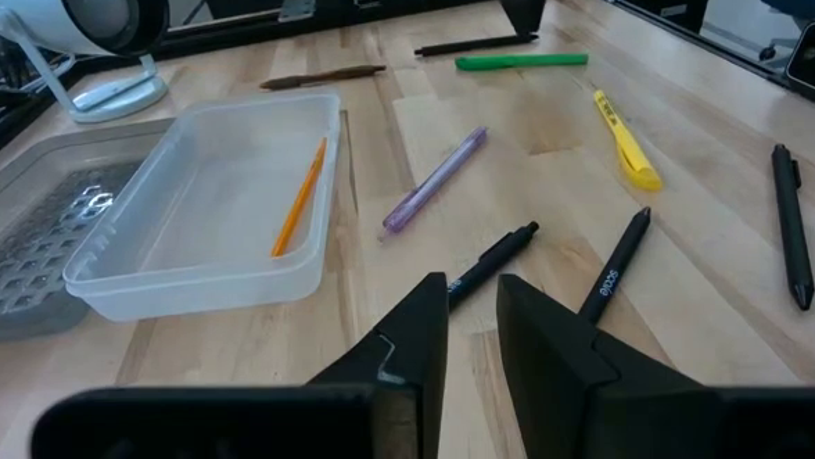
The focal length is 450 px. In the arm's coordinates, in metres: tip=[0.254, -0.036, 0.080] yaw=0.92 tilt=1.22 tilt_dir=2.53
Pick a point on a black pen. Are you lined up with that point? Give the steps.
Black pen: pixel (801, 283)
Spot straight below the gripper: below the image
Offset right in the image ~ 0.166 m
Offset up in the image ~ 0.077 m
Image right, in the arm's axes = (cos(yaw), sin(yaw)) = (cos(0.92), sin(0.92)) = (0.606, 0.796)
Image up, in the arm's axes = (-sin(yaw), cos(yaw)) = (-0.796, 0.606)
Move = offset right * image right + offset up * image up = 0.166 * (0.606, 0.796) + 0.077 * (-0.796, 0.606) = (0.039, 0.179) m
New position = tip + move = (0.254, -0.036) + (0.039, 0.179) = (0.293, 0.143) m
Length of the move = sqrt(0.039**2 + 0.179**2) = 0.183 m
Lined up (within 0.02 m)? 0.183 >= 0.02, so no
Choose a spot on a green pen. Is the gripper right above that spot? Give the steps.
Green pen: pixel (484, 63)
Spot straight below the gripper: below the image
Offset right in the image ~ 0.036 m
Offset up in the image ~ 0.413 m
Image right, in the arm's axes = (cos(yaw), sin(yaw)) = (cos(0.92), sin(0.92)) = (0.606, 0.796)
Image up, in the arm's axes = (-sin(yaw), cos(yaw)) = (-0.796, 0.606)
Move = offset right * image right + offset up * image up = 0.036 * (0.606, 0.796) + 0.413 * (-0.796, 0.606) = (-0.307, 0.279) m
New position = tip + move = (0.254, -0.036) + (-0.307, 0.279) = (-0.053, 0.243) m
Length of the move = sqrt((-0.307)**2 + 0.279**2) = 0.415 m
Lined up (within 0.02 m)? 0.415 >= 0.02, so no
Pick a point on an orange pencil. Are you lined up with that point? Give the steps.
Orange pencil: pixel (283, 235)
Spot straight below the gripper: below the image
Offset right in the image ~ -0.122 m
Offset up in the image ~ 0.149 m
Image right, in the arm's axes = (cos(yaw), sin(yaw)) = (cos(0.92), sin(0.92)) = (0.606, 0.796)
Image up, in the arm's axes = (-sin(yaw), cos(yaw)) = (-0.796, 0.606)
Move = offset right * image right + offset up * image up = -0.122 * (0.606, 0.796) + 0.149 * (-0.796, 0.606) = (-0.193, -0.007) m
New position = tip + move = (0.254, -0.036) + (-0.193, -0.007) = (0.061, -0.043) m
Length of the move = sqrt((-0.193)**2 + (-0.007)**2) = 0.193 m
Lined up (within 0.02 m)? 0.193 >= 0.02, so no
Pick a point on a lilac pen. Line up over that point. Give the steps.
Lilac pen: pixel (416, 200)
Spot straight below the gripper: below the image
Offset right in the image ~ -0.033 m
Offset up in the image ~ 0.174 m
Image right, in the arm's axes = (cos(yaw), sin(yaw)) = (cos(0.92), sin(0.92)) = (0.606, 0.796)
Image up, in the arm's axes = (-sin(yaw), cos(yaw)) = (-0.796, 0.606)
Move = offset right * image right + offset up * image up = -0.033 * (0.606, 0.796) + 0.174 * (-0.796, 0.606) = (-0.159, 0.079) m
New position = tip + move = (0.254, -0.036) + (-0.159, 0.079) = (0.095, 0.043) m
Length of the move = sqrt((-0.159)**2 + 0.079**2) = 0.178 m
Lined up before the move (within 0.02 m)? 0.178 >= 0.02, so no
